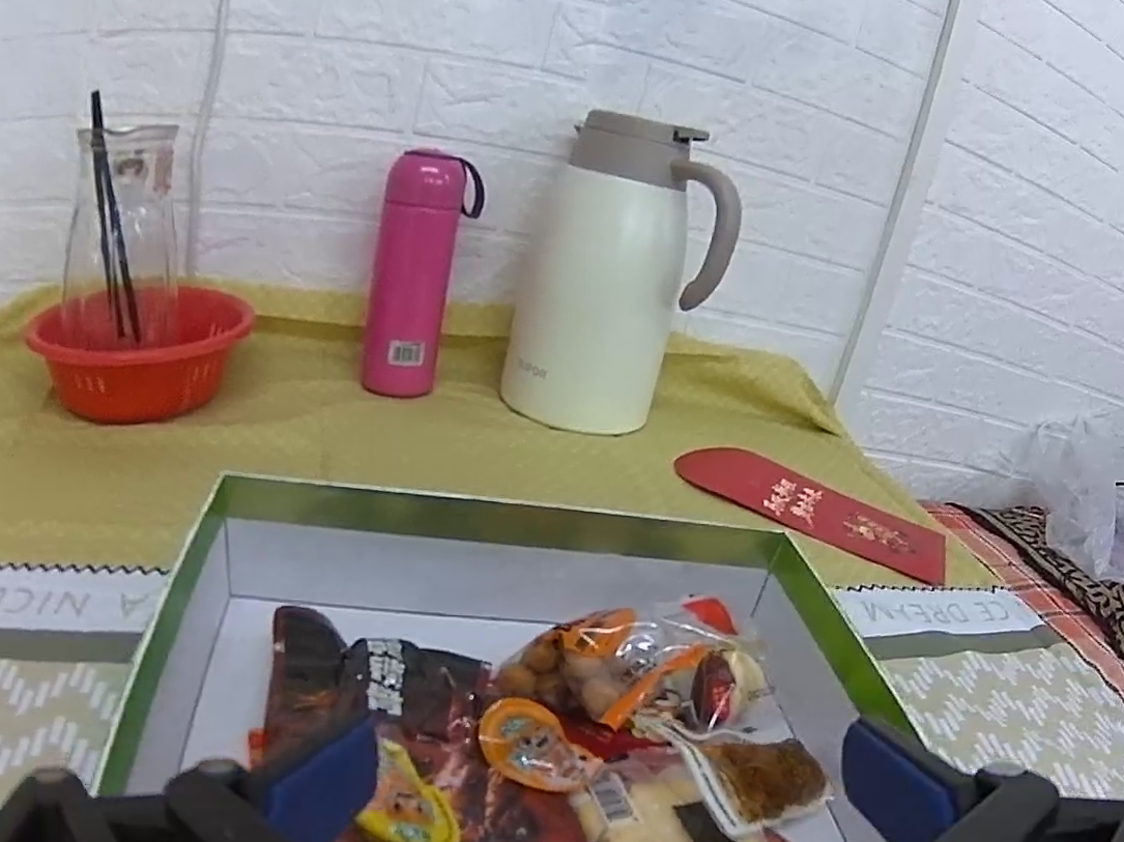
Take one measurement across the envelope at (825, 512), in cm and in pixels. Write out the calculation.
Physical size ≈ 22.7 cm
Edges: (684, 453), (944, 563)
Apparent size = √((944 - 684)² + (563 - 453)²) = 282 px
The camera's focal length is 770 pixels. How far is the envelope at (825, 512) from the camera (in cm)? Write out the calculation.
Depth = focal length · physical size / apparent size = 770 · 22.7 / 282 = 62.0 cm
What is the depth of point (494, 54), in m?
0.544
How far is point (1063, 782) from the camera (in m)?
0.367
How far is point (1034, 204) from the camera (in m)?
0.763
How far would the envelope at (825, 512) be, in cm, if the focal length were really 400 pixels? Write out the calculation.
Depth = focal length · physical size / apparent size = 400 · 22.7 / 282 = 32.2 cm
